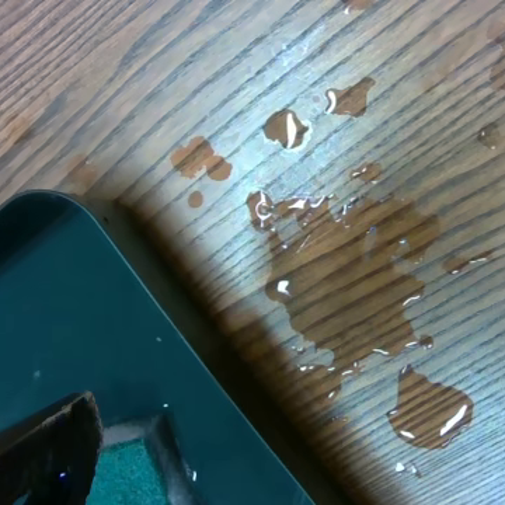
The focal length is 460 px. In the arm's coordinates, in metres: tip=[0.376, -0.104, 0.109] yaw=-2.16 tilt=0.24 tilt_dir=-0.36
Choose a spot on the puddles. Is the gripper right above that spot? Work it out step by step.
Puddles: at (348, 282)
Spot straight below the gripper: (330, 279)
Error right in the picture ≈ 0.007 m
Error up in the picture ≈ -0.001 m
Picture right, in the arm's axes = (cos(yaw), sin(yaw)) = (cos(-2.16), sin(-2.16)) = (-0.556, -0.831)
Picture up, in the arm's axes = (-sin(yaw), cos(yaw)) = (0.831, -0.556)
Move = error right · picture right + error up · picture up = 0.007 · (-0.556, -0.831) + (-0.001) · (0.831, -0.556) = (-0.005, -0.005) m
New position = tip + move = (0.376, -0.104) + (-0.005, -0.005) = (0.371, -0.109) m
Distance to move = √((-0.005)² + (-0.005)²) = 0.007 m
Lined up (within 0.02 m)? 0.007 < 0.02, so yes
